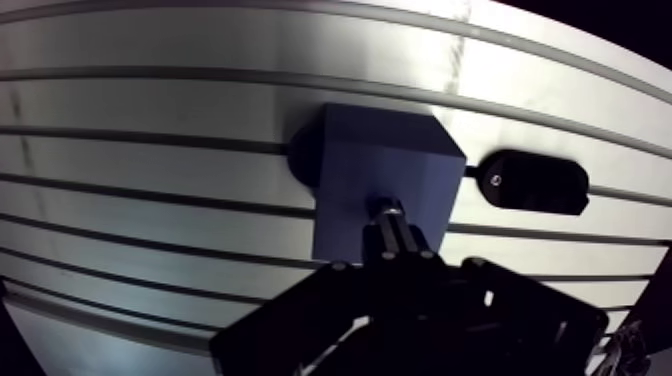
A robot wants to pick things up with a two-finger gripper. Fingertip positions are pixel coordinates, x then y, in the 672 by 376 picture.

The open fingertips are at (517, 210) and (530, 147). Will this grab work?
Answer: Yes

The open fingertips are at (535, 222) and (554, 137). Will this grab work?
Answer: Yes

